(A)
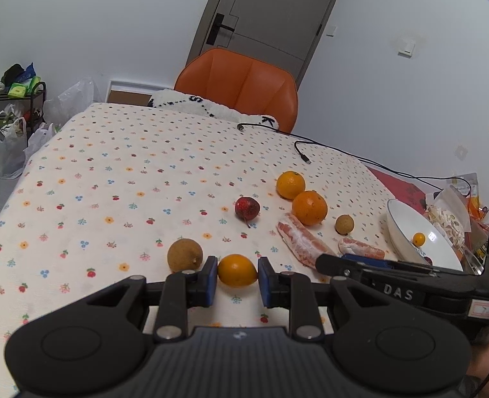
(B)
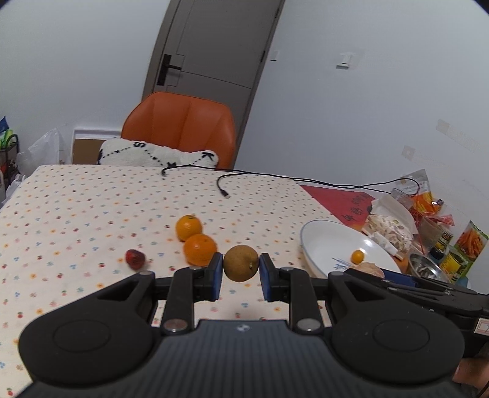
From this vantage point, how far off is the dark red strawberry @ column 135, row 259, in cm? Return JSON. {"value_cm": 23.6}
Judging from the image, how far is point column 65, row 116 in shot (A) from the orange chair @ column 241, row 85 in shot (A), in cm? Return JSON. {"value_cm": 110.1}
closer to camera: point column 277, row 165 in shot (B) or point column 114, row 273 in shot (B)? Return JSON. {"value": "point column 114, row 273 in shot (B)"}
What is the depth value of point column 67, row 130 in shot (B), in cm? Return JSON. {"value_cm": 122.9}
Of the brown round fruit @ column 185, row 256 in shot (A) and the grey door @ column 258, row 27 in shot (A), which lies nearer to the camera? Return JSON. {"value": "brown round fruit"}
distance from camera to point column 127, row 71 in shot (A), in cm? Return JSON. {"value_cm": 130.3}
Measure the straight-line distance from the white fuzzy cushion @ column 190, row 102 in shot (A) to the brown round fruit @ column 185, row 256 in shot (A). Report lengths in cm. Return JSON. {"value_cm": 73.2}
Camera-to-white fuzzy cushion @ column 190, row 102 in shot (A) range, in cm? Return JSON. {"value_cm": 77.2}
